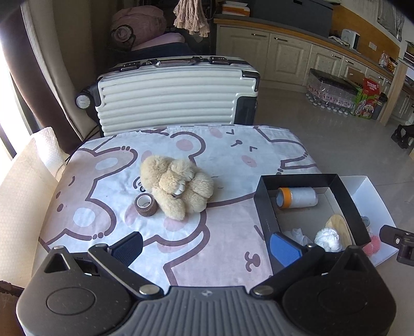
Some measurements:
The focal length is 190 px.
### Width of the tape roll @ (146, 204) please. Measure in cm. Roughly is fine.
About 4 cm

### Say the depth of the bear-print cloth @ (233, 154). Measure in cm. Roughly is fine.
About 49 cm

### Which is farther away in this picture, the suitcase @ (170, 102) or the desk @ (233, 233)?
The suitcase

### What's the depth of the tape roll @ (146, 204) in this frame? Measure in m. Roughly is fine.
About 0.36 m

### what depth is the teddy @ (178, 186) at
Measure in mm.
About 338 mm

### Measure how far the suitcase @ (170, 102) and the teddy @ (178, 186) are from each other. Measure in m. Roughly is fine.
About 0.29 m

